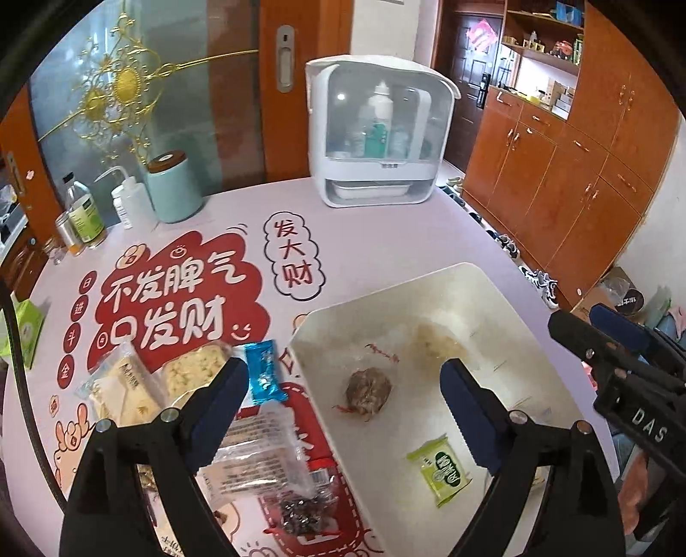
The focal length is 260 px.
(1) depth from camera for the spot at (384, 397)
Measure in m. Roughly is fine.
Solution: Depth: 0.25 m.
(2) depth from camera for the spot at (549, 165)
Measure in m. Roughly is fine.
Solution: Depth: 1.11 m.
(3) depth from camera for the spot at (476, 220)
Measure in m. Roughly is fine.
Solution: Depth: 1.75 m.
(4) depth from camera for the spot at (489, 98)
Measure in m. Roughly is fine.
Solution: Depth: 1.31 m.
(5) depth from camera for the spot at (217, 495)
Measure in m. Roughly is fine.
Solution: Depth: 0.16 m.
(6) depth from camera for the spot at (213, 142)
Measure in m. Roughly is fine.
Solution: Depth: 0.48 m.
